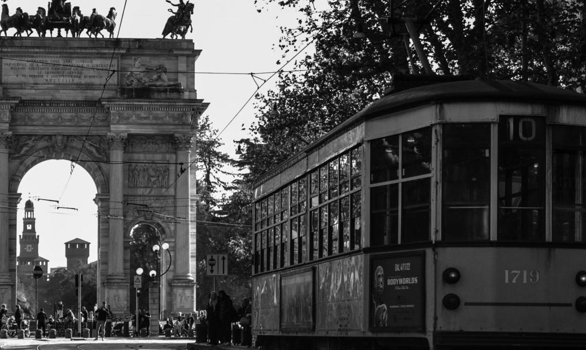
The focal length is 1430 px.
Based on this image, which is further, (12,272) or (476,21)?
(12,272)

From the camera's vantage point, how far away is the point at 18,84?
69820mm

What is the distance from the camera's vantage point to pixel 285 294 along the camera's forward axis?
19962 millimetres

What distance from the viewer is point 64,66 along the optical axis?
228 feet

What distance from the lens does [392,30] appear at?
96.0 ft

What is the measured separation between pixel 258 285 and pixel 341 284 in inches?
251

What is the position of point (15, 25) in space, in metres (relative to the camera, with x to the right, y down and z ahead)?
(-13.64, -7.37, 69.89)

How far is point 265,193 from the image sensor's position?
2227 cm

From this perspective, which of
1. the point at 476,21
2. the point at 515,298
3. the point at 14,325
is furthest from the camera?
the point at 14,325

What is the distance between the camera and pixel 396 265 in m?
14.7

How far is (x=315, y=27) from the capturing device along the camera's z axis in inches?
1347

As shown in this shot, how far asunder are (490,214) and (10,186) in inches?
2330

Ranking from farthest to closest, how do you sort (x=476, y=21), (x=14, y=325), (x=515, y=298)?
1. (x=14, y=325)
2. (x=476, y=21)
3. (x=515, y=298)

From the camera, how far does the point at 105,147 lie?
236 ft

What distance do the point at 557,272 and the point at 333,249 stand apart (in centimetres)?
347

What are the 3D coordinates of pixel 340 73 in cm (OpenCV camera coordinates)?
(110, -235, 3302)

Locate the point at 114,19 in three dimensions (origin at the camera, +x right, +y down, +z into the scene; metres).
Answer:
(-9.13, -7.95, 72.83)

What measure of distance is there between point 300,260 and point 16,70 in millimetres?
52920

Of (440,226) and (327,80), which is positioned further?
(327,80)

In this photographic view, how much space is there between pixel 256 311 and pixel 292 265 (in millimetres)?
3561

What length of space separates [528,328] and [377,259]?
1.93m

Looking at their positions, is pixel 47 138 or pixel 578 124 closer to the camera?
pixel 578 124

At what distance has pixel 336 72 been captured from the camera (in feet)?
110
